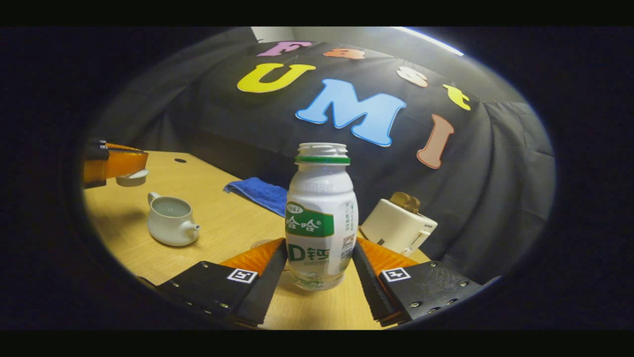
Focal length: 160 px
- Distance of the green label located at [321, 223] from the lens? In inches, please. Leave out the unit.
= 4.1
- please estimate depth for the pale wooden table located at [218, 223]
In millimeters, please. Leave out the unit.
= 227
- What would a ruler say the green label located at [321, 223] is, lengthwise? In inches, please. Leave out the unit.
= 1.3
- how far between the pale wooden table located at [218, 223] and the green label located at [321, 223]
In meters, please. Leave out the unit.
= 0.203
